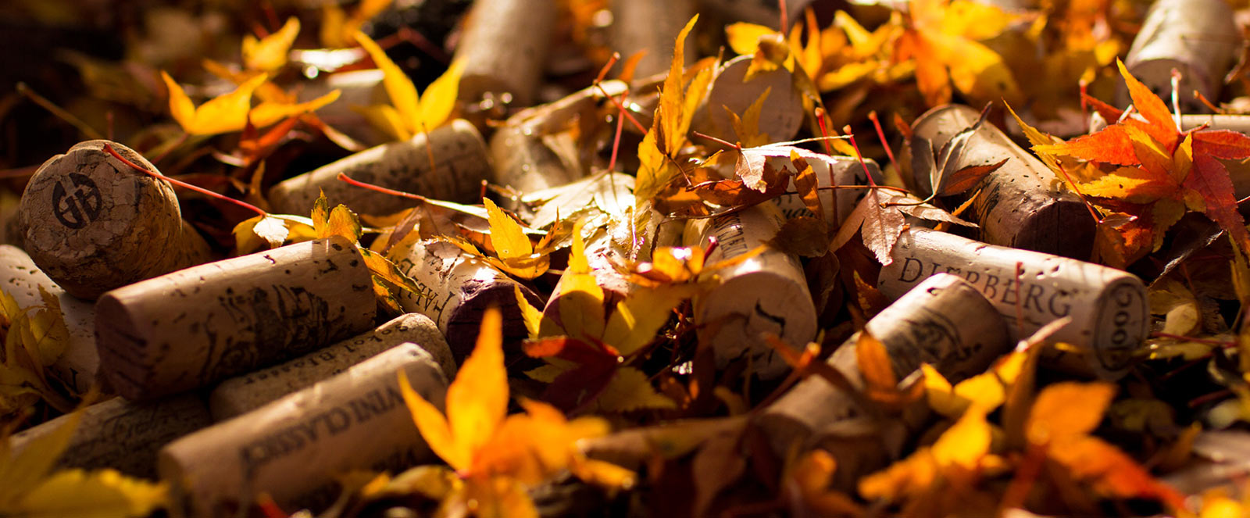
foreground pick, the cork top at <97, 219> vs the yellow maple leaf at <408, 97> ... cork top
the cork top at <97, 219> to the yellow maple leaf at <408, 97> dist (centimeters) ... 7.5
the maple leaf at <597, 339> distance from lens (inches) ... 5.8
